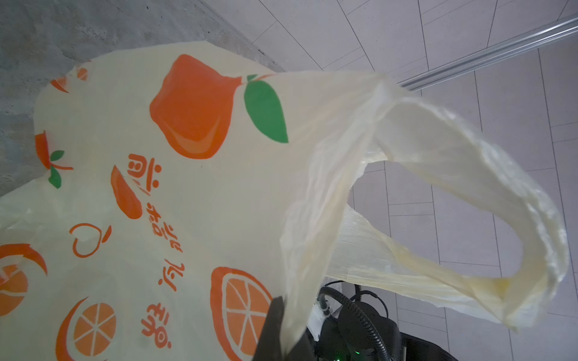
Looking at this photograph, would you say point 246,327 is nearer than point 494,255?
Yes

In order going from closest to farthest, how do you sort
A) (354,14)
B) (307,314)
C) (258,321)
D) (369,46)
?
(307,314)
(258,321)
(354,14)
(369,46)

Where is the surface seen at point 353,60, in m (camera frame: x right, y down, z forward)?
(0.199, -0.332, 0.568)

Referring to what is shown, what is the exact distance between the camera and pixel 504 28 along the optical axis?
49.5 centimetres

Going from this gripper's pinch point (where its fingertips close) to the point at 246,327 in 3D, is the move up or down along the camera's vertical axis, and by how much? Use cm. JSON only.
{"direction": "down", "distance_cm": 2.4}

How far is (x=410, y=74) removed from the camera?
2.084ft

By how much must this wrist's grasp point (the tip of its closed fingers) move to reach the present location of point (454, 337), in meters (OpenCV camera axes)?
(0.536, 0.389, 0.530)

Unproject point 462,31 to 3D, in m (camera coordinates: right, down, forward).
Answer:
(0.445, -0.359, 0.498)

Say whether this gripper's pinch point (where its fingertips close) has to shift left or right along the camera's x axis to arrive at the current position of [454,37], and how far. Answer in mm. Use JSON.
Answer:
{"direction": "right", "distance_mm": 438}

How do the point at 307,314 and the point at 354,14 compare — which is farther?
the point at 354,14

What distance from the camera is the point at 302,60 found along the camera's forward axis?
55.5 cm

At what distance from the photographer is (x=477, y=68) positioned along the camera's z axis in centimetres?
57.8

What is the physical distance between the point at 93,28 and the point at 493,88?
2.927ft

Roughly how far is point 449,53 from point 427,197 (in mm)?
392

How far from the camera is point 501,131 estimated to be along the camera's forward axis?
1.838 feet

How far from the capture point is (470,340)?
0.602 meters

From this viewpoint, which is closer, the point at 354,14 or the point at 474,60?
the point at 354,14

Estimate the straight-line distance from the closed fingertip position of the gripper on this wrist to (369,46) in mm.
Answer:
623

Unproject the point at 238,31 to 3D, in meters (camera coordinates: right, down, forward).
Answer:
(-0.098, -0.326, 0.453)

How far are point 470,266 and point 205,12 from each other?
902 millimetres

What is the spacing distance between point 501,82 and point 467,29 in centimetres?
18.9

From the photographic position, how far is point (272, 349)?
0.221 feet

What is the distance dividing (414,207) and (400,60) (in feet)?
1.404

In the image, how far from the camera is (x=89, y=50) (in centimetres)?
25.2

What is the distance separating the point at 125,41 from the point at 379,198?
770 millimetres

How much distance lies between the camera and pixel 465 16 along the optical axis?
1.508ft

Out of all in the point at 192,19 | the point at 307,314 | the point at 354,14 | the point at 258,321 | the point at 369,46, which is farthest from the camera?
the point at 369,46
